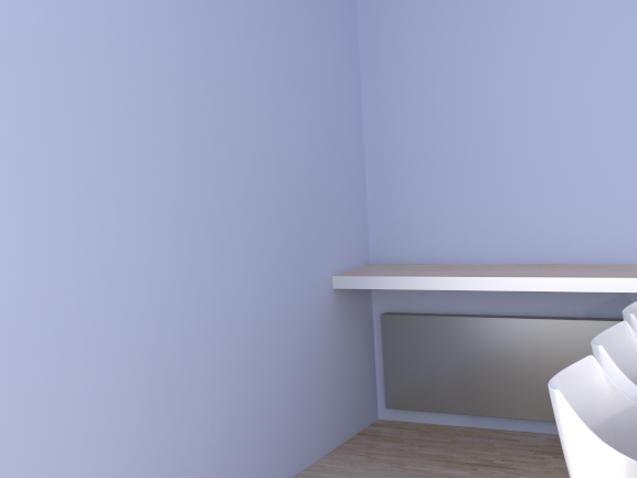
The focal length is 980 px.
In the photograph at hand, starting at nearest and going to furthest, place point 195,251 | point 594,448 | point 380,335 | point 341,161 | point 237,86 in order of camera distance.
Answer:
point 594,448
point 195,251
point 237,86
point 341,161
point 380,335

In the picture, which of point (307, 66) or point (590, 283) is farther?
point (307, 66)

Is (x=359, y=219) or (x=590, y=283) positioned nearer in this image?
(x=590, y=283)

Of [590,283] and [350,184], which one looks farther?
[350,184]

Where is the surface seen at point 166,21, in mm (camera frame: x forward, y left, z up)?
(3552, 553, 788)

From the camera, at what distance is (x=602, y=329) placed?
4600mm

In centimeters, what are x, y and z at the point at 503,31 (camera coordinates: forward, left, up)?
(473, -88, 98)

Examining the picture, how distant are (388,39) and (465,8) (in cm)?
42

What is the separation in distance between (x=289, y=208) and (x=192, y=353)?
974mm

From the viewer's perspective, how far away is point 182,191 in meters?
3.63

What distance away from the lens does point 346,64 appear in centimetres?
493

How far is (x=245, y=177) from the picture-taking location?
404cm

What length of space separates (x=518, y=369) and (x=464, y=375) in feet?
0.91

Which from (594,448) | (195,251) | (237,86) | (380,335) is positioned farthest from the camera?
(380,335)

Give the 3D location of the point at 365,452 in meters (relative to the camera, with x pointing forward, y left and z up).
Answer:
(4.69, -0.23, -1.02)

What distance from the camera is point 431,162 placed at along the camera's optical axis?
4966mm

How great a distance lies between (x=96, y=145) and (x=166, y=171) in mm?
395

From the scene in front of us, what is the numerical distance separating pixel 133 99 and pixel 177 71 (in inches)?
11.9

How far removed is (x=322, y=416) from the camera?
4650 millimetres

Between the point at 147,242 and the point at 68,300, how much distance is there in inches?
17.9

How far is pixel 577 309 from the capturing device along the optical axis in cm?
472

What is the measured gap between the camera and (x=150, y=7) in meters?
3.47

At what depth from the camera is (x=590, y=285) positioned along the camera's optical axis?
422cm
